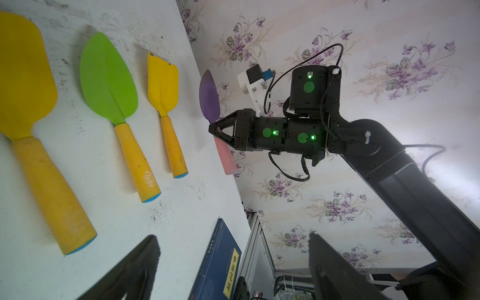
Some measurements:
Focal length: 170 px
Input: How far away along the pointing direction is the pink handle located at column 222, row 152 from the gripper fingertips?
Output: Around 245 mm to go.
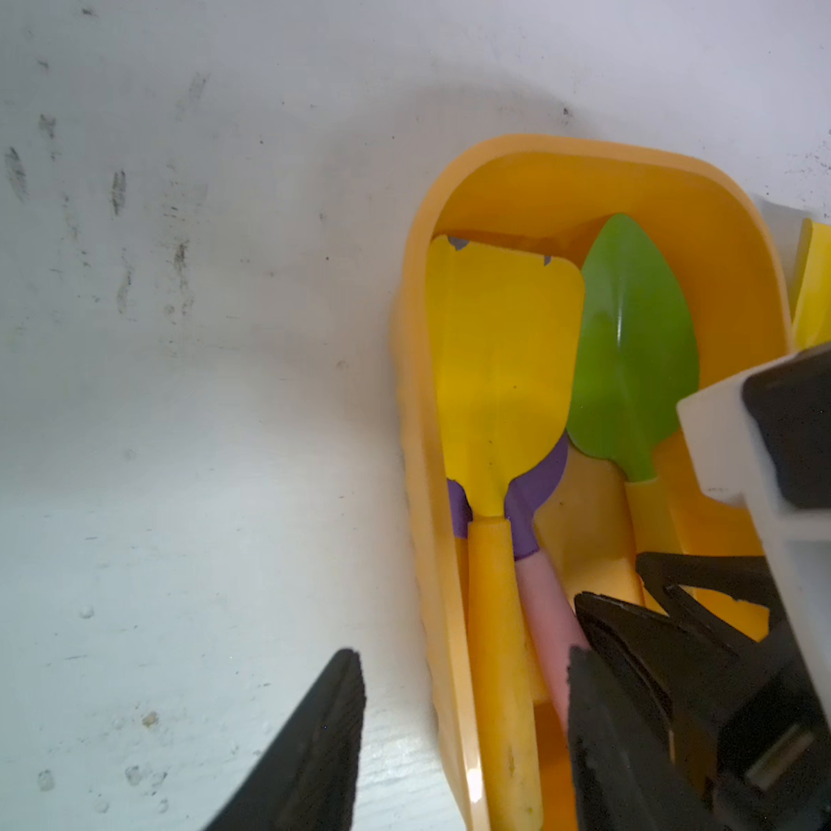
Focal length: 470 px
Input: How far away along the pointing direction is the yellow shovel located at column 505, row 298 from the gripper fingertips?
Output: Around 119 mm to go.
